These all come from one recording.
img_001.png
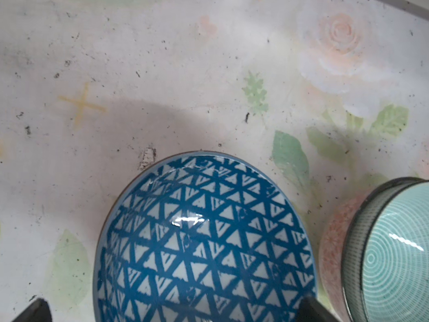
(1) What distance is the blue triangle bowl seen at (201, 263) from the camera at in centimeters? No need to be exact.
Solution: 18cm.
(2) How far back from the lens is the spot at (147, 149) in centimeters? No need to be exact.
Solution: 20cm.
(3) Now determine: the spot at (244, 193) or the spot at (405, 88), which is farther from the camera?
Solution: The spot at (405, 88).
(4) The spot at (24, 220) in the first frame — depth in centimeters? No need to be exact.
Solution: 17cm.
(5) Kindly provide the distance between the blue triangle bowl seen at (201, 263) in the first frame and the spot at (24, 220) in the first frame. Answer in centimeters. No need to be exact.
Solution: 12cm.
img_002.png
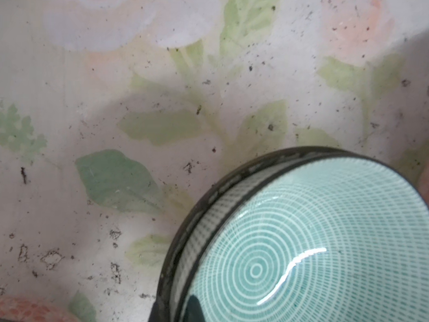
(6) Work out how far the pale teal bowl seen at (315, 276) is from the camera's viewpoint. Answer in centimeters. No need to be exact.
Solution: 14cm.
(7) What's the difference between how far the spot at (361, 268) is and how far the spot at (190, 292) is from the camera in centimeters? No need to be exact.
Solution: 5cm.
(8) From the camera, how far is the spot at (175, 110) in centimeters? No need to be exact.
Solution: 15cm.
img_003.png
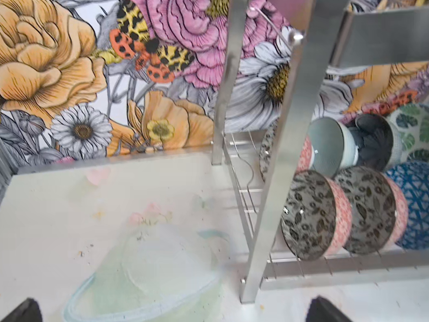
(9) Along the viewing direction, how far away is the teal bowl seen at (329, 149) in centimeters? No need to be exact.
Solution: 50cm.
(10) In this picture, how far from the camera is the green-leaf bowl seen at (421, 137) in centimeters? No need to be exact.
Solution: 55cm.
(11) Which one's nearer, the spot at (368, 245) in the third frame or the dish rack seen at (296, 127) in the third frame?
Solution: The dish rack seen at (296, 127) in the third frame.
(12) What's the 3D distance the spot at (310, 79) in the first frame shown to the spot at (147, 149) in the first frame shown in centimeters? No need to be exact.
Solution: 16cm.
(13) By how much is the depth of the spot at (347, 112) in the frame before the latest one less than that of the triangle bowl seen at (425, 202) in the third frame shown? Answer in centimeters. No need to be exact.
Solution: 24cm.
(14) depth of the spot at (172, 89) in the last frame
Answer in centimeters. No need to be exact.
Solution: 54cm.
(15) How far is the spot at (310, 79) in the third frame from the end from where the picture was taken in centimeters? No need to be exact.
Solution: 26cm.
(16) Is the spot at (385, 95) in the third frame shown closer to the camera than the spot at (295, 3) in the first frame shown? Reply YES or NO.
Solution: NO.
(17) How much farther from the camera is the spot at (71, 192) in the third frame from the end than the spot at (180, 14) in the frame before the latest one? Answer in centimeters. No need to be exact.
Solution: 3cm.
